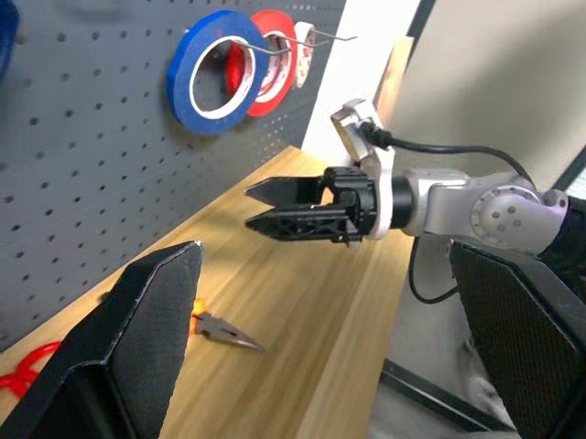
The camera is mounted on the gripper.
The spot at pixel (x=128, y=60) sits 265 millimetres from the camera.
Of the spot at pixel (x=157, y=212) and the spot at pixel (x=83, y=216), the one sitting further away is the spot at pixel (x=157, y=212).
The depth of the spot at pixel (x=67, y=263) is 310 millimetres.
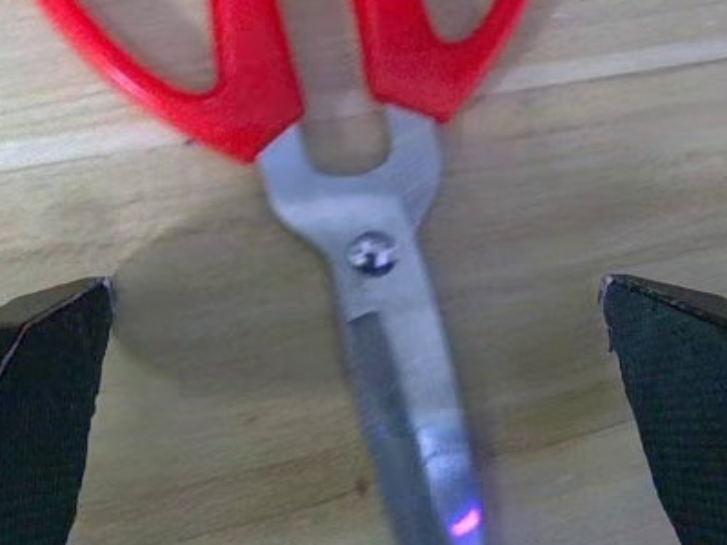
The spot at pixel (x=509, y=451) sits 108 millimetres from the camera.
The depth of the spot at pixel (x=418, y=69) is 107 millimetres.
